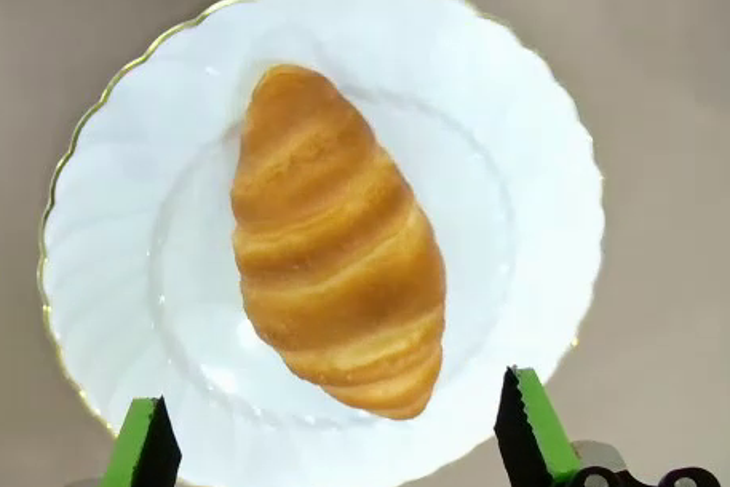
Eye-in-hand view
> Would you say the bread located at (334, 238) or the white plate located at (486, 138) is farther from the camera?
the white plate
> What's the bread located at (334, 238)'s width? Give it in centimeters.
approx. 6.7 centimeters
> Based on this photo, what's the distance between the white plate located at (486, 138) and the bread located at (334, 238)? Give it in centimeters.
approx. 7.5 centimeters
